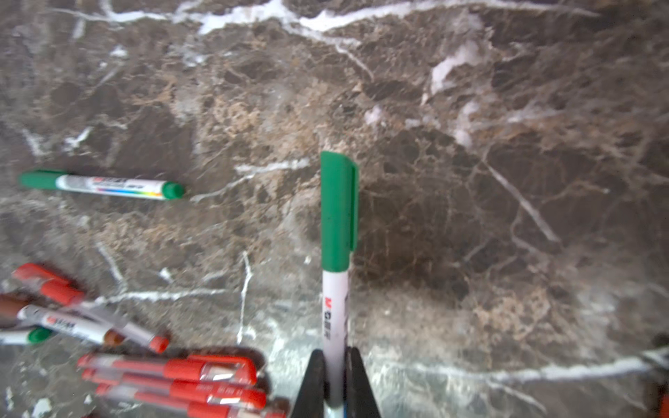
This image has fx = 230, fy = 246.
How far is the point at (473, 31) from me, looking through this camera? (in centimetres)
10.8

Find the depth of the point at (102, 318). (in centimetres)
16.9

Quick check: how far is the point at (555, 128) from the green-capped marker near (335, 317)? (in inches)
4.8

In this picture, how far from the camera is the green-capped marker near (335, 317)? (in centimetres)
8.9

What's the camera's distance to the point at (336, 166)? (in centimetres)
8.5

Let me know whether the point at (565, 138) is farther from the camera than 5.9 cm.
yes

